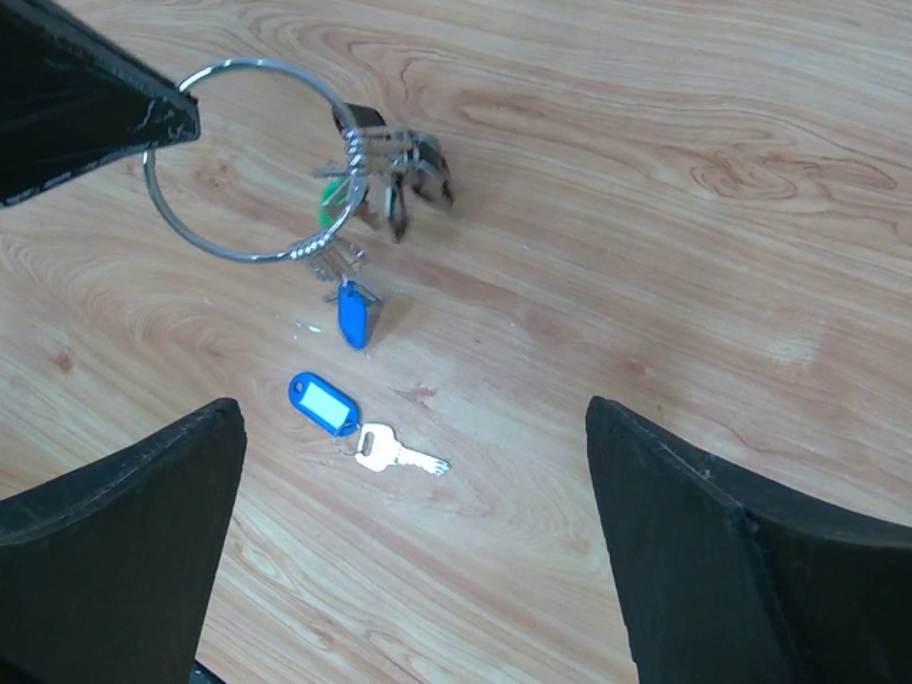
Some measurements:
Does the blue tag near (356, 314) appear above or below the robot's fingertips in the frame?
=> Above.
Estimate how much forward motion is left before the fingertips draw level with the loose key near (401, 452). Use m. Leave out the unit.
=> 0.082
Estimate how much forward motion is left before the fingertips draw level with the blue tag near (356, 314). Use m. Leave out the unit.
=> 0.138
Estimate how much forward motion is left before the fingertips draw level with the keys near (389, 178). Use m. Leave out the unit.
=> 0.140
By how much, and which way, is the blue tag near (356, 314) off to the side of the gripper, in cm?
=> left 2.6
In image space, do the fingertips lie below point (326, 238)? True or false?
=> True.
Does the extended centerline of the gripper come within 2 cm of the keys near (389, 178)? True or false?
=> False.
